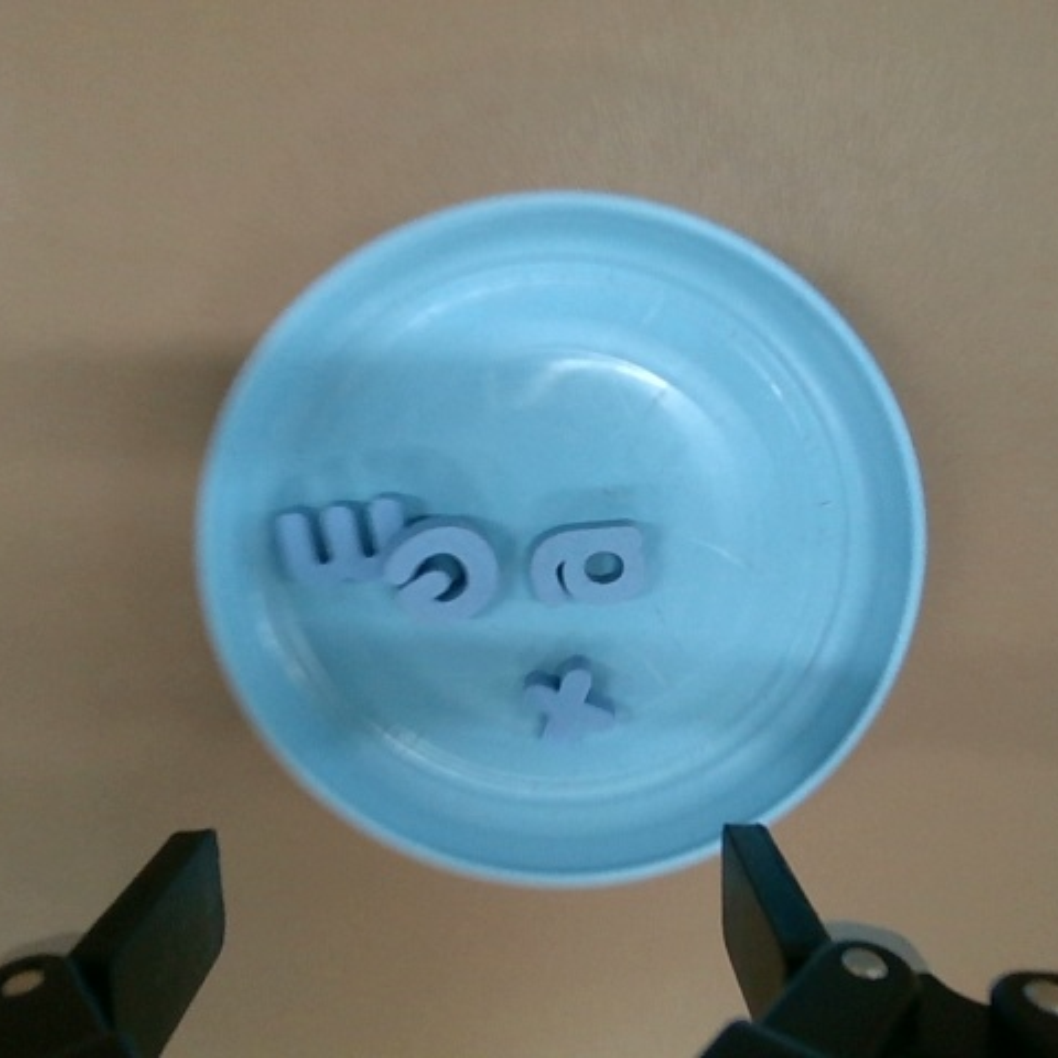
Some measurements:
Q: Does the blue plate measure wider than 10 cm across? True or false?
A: True
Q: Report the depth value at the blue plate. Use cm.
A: 23.9
